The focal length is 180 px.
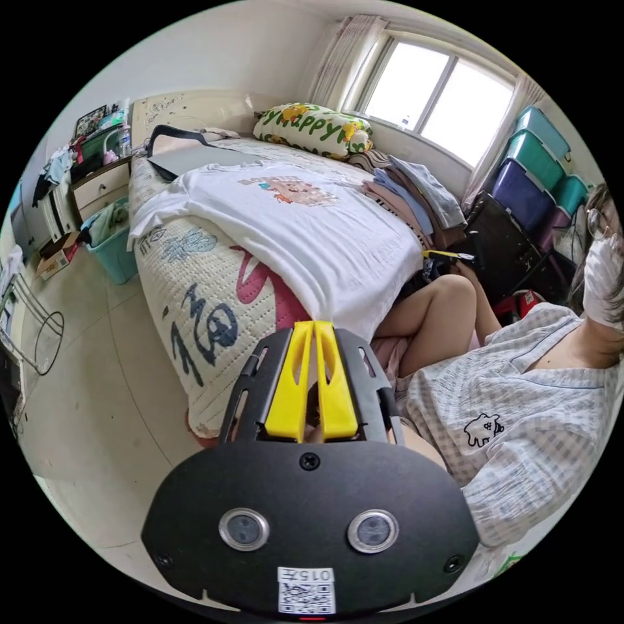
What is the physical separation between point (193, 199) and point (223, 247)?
217mm

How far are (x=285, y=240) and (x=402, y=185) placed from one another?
2.184ft

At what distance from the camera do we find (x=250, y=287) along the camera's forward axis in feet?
0.65

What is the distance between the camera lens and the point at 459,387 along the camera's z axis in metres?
0.31

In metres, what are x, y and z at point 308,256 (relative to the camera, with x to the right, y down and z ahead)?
(-0.008, -0.090, 0.255)

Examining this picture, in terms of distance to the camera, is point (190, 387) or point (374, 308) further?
point (374, 308)

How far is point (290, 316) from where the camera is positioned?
0.20m

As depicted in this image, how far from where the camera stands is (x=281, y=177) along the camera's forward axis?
478mm

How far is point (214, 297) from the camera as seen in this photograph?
187 millimetres

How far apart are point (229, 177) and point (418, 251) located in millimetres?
626

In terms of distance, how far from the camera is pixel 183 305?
0.18 m

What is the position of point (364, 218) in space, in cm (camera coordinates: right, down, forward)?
(13.3, -26.3, 42.5)

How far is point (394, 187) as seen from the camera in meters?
0.60

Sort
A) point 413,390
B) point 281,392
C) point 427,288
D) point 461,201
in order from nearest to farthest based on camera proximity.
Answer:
point 281,392
point 413,390
point 427,288
point 461,201

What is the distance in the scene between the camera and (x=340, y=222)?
35.9cm

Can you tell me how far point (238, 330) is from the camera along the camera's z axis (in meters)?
0.18

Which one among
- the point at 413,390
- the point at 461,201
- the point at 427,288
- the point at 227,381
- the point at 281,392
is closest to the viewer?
the point at 281,392

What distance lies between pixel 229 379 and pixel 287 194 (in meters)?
0.43

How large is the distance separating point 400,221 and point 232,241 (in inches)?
21.76

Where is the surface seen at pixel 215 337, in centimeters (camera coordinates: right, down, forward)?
(-10.1, 1.8, 17.3)

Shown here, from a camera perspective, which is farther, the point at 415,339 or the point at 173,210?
the point at 415,339

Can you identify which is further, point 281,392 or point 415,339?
point 415,339

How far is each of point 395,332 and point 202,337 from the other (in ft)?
1.99
